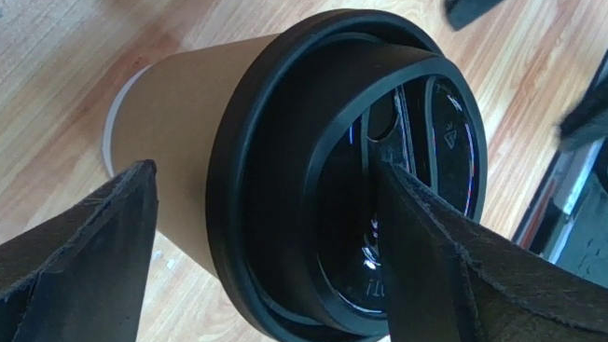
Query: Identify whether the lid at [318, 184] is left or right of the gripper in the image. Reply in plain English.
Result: Looks like right.
